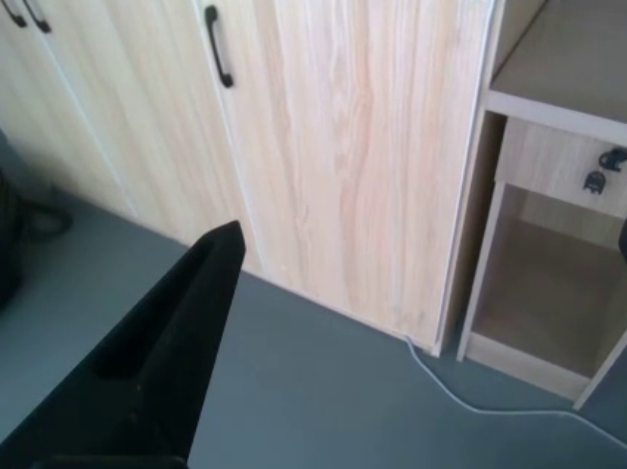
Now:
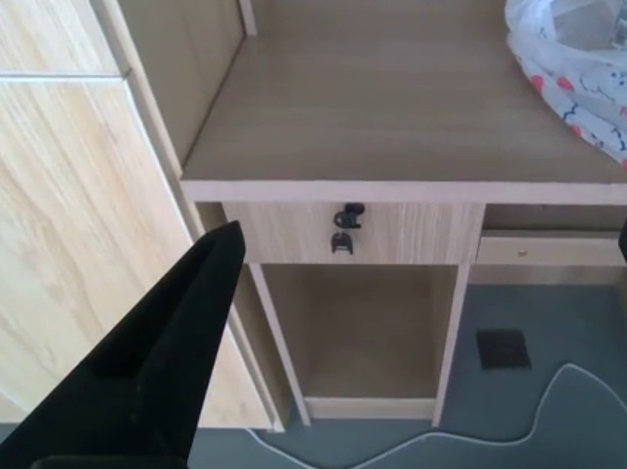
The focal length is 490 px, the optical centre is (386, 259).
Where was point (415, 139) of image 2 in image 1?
out of view
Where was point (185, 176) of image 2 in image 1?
[492, 88]
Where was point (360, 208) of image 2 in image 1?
[625, 155]
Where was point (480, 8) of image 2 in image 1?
out of view
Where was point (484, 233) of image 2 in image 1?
out of view
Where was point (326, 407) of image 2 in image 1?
[484, 350]
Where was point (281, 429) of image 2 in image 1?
[436, 354]
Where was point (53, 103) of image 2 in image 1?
[431, 4]
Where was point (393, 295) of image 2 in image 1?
[574, 277]
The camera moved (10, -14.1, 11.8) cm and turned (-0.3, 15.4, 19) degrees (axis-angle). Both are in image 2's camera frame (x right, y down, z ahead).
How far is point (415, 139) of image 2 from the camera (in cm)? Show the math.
In image 1: out of view, so can't triangulate
Depth by eye ≈ 55.4 cm
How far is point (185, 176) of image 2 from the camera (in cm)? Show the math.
In image 1: (492, 88)
Lens distortion: small
Without the rotation = (492, 88) rotated by (0.3, -15.4, -19) degrees = (300, 83)
Parallax in x = 300 − 185 = 115 px
Pixels from centre = 300 − 386 = -86 px
Depth = (focal length × move right − pixels from centre × move ahead) ÷ parallax = (490 × 10 − (-86) × 11.8) ÷ 115 = (4900 − (-1014.8)) ÷ 115 = 5914.8 ÷ 115 = 51.4 cm
